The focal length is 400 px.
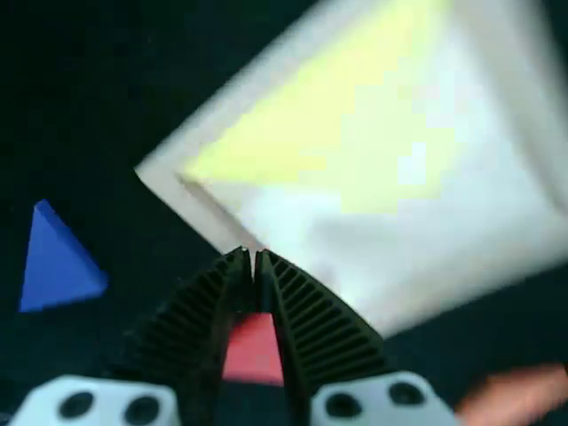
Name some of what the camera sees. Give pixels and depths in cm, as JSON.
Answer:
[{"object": "tray", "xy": [178, 182], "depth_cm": 14.5}]

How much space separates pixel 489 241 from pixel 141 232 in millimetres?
135

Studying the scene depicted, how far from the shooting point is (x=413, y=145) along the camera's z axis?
0.439ft

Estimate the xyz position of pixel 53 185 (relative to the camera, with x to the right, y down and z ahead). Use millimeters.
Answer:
(-82, -8, 148)

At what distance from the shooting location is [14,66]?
0.124m

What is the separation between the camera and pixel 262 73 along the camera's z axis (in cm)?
12.2

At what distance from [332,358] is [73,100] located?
111 mm

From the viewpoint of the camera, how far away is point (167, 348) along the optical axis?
0.289 feet

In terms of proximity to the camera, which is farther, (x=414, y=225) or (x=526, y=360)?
(x=526, y=360)

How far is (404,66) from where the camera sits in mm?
121

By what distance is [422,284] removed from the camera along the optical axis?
16.9cm

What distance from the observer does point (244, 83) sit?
0.124m

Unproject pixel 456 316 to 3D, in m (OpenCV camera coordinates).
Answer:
(0.078, 0.048, 0.179)

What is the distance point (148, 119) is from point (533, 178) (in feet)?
0.437

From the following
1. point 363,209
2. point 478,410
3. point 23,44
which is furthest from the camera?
point 478,410

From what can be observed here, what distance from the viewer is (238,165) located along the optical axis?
0.139 meters

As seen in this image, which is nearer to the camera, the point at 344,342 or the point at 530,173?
the point at 344,342

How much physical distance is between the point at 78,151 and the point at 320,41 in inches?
3.52
